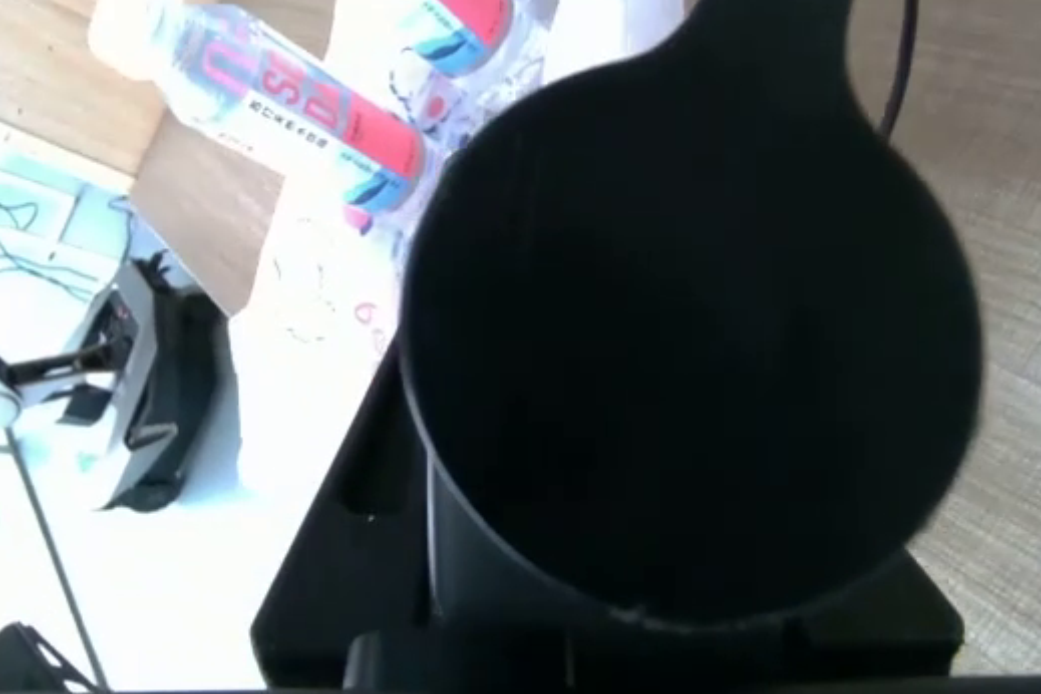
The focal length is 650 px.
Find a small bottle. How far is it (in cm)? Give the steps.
Location: (251, 91)
Opposite edges: (235, 149), (298, 47)
Size in the image = √((298 − 235)² + (149 − 47)²) = 120 px
Real size ≈ 5.5 cm
Depth = focal length × real size / size in the image = 650 × 5.5 / 120 = 29.8 cm
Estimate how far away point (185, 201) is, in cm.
59.1
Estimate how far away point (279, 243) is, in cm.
35.8
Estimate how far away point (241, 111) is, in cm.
28.1
